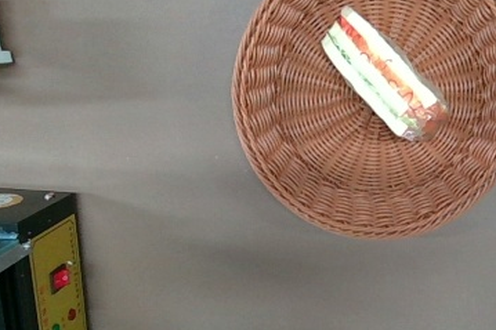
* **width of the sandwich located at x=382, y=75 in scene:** 0.05 metres.
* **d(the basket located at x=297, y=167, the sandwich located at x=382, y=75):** 0.16 metres.
